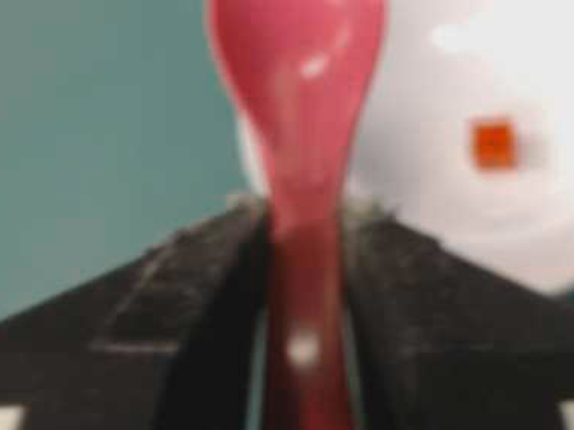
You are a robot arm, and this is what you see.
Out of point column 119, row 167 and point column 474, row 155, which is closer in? point column 474, row 155
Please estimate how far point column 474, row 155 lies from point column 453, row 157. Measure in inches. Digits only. 0.7
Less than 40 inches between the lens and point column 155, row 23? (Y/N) Y
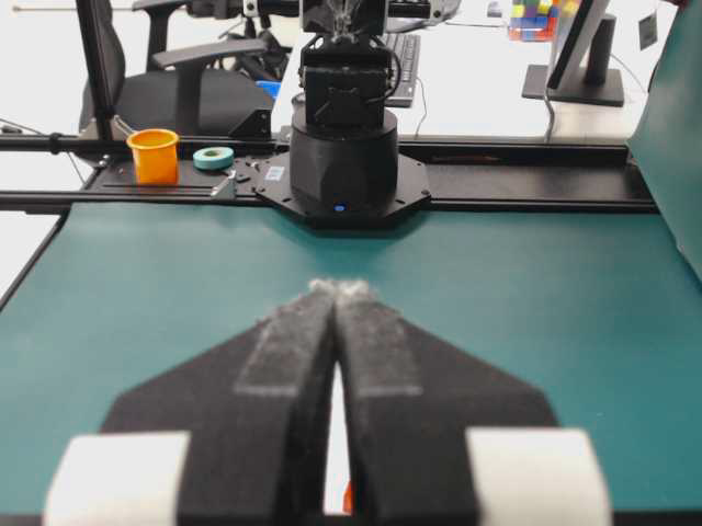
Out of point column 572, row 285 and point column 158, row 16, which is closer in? point column 572, row 285
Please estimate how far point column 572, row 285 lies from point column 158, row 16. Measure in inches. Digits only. 61.5
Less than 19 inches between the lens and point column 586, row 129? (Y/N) N
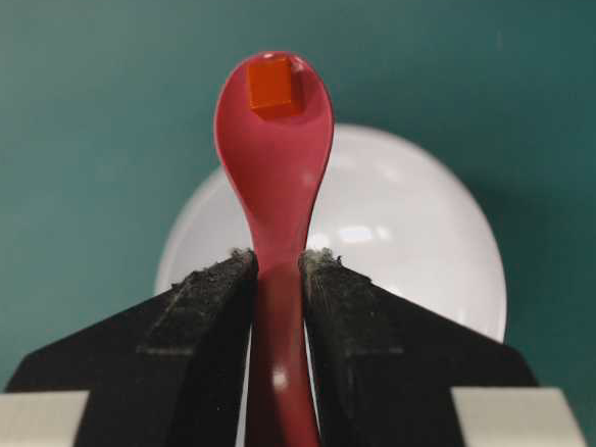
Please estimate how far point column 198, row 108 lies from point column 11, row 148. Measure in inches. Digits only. 5.3
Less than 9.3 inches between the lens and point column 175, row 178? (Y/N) N
